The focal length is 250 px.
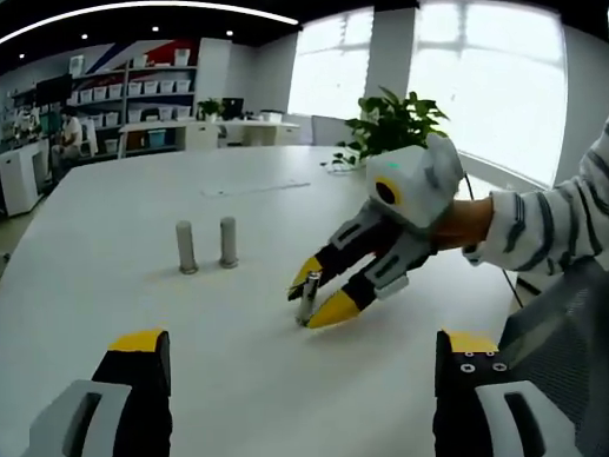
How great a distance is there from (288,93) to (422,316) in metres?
4.598

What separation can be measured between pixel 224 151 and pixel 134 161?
0.388 m

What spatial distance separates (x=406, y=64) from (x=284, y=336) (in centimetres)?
299.4

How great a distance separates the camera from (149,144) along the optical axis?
389.5cm

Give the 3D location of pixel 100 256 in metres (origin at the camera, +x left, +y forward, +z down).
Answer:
(0.296, 0.272, 0.042)

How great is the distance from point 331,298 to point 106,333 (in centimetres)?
22.8

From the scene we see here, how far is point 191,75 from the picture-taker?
13.363 ft

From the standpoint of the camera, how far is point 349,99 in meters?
3.065

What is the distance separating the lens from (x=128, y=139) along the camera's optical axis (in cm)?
362.2

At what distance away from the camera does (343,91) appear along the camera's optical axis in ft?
10.219

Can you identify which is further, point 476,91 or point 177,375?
point 476,91

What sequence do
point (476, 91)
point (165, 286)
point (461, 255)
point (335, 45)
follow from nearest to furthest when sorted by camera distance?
point (165, 286)
point (461, 255)
point (476, 91)
point (335, 45)

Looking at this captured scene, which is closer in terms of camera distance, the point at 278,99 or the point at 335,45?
the point at 335,45

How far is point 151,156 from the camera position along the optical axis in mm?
845

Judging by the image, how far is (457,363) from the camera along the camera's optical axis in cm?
7.2

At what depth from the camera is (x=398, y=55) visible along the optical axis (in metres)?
2.221

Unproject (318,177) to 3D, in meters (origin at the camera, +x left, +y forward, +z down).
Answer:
(-0.045, 0.771, -0.161)

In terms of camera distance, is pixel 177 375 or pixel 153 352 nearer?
pixel 153 352

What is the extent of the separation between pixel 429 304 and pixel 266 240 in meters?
0.255

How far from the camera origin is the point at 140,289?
242 millimetres

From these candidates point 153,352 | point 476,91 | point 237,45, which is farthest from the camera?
point 237,45

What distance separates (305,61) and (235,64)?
2.020 metres

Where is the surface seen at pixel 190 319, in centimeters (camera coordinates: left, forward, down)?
(11.5, 22.2, 9.3)
